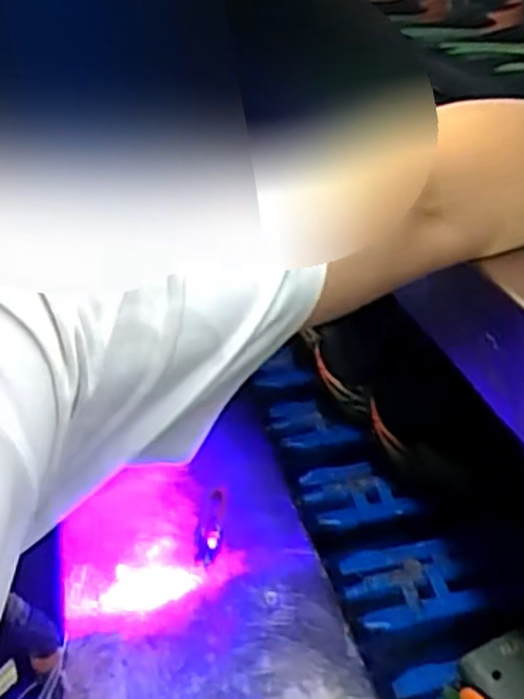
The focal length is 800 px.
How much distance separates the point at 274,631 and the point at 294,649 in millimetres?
26

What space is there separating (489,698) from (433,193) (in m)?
0.42

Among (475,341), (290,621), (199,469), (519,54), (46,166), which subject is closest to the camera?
(475,341)

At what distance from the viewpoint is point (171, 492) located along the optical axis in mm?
848

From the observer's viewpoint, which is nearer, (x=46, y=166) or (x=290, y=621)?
(x=290, y=621)

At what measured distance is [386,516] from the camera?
87.0 cm

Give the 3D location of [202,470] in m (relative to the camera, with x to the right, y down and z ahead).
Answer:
(-0.063, 0.130, 0.871)

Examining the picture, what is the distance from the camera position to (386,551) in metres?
0.81

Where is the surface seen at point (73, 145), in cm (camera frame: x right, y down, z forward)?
(-23.2, -25.2, 98.5)

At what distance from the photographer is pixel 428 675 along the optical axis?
2.253ft

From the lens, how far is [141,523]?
32.03 inches

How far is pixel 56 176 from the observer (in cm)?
100.7

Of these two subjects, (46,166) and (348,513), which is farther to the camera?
(46,166)

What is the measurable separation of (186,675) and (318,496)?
0.907 feet

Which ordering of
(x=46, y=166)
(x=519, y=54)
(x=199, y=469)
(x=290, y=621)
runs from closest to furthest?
(x=290, y=621)
(x=519, y=54)
(x=199, y=469)
(x=46, y=166)

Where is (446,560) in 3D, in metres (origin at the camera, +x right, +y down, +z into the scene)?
(0.186, 0.211, 0.802)

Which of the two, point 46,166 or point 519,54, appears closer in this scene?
point 519,54

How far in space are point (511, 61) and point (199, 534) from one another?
22.22 inches

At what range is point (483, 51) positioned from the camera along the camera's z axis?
806mm

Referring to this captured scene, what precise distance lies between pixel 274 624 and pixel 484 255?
412 millimetres

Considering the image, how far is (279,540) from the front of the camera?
31.07 inches

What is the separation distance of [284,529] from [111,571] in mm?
170

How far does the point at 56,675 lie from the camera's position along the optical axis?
2.231 ft
